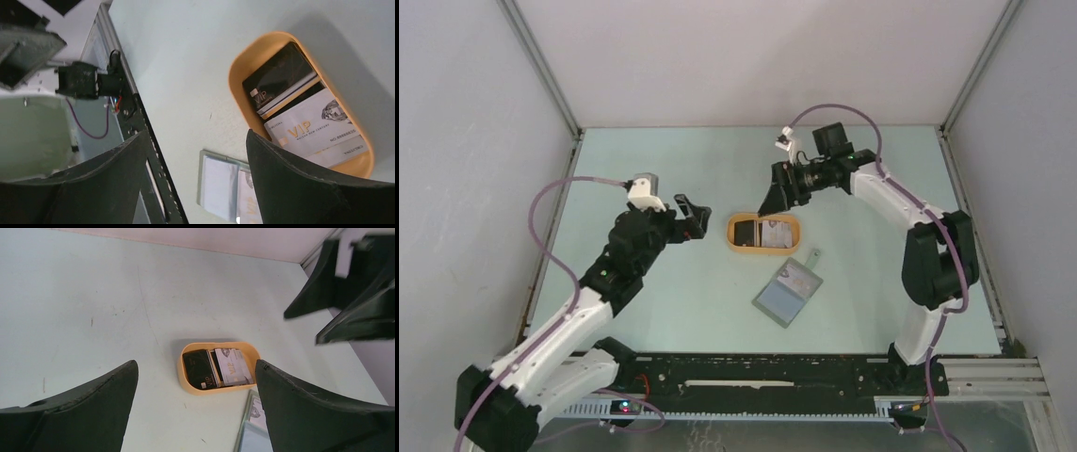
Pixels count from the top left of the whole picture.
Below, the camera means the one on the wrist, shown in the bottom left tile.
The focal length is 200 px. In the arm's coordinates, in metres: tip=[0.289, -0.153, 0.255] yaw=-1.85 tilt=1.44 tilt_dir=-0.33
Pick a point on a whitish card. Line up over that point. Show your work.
Whitish card: pixel (233, 365)
Where the gripper would land: (148, 420)
Error right in the image: about 0.169 m
Error up in the image: about 0.121 m
Image right, in the arm's axes = (cos(yaw), sin(yaw)) = (cos(-1.85), sin(-1.85)) = (-0.276, -0.961)
Image up, in the arm's axes = (-sin(yaw), cos(yaw)) = (0.961, -0.276)
Move = error right * image right + error up * image up = 0.169 * (-0.276, -0.961) + 0.121 * (0.961, -0.276) = (0.070, -0.196) m
Goal = tip + move = (0.289, -0.153) + (0.070, -0.196) = (0.359, -0.349) m
Distance to move = sqrt(0.070^2 + (-0.196)^2) = 0.208 m
Already lined up (within 0.02 m)? 0.208 >= 0.02, so no
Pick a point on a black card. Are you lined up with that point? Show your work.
Black card: pixel (201, 368)
Where the gripper would land: (148, 420)
Error right in the image: about 0.093 m
Error up in the image: about 0.104 m
Image right, in the arm's axes = (cos(yaw), sin(yaw)) = (cos(-1.85), sin(-1.85)) = (-0.276, -0.961)
Image up, in the arm's axes = (-sin(yaw), cos(yaw)) = (0.961, -0.276)
Move = error right * image right + error up * image up = 0.093 * (-0.276, -0.961) + 0.104 * (0.961, -0.276) = (0.074, -0.118) m
Goal = tip + move = (0.289, -0.153) + (0.074, -0.118) = (0.363, -0.271) m
Distance to move = sqrt(0.074^2 + (-0.118)^2) = 0.139 m
Lined up (within 0.02 m)? 0.139 >= 0.02, so no
